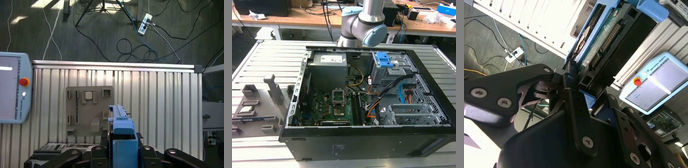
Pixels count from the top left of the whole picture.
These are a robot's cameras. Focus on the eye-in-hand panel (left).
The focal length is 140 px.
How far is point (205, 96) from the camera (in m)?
1.52
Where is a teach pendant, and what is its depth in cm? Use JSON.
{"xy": [12, 90], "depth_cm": 57.3}
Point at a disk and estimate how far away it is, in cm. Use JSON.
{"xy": [121, 127], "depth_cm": 12.6}
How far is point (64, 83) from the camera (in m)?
0.62
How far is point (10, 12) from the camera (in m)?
1.46
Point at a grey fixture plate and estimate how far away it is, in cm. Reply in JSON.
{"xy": [89, 107], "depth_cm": 60.7}
